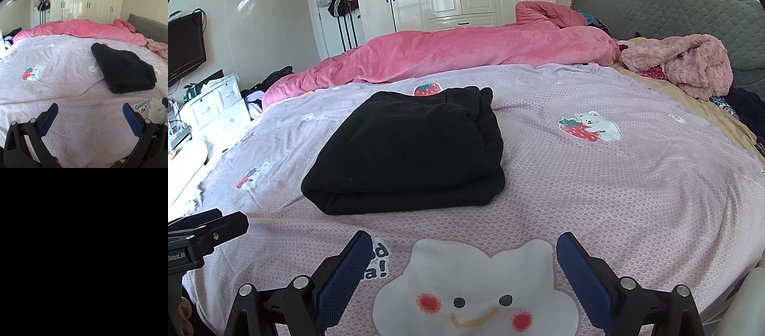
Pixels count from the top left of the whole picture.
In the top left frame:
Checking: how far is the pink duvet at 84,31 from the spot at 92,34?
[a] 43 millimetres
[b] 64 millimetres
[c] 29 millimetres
b
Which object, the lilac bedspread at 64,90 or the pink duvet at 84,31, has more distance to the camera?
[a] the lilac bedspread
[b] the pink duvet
b
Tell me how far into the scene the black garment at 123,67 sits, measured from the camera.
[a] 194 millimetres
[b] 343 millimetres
a
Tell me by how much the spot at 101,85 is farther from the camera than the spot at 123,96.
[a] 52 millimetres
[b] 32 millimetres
b
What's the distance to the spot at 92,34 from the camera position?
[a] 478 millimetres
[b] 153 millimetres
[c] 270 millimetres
a
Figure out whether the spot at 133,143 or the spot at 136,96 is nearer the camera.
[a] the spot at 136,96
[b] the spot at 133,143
b
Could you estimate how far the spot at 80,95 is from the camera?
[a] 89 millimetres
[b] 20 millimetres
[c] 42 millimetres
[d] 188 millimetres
d
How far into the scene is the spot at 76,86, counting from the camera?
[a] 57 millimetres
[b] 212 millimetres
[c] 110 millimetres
b
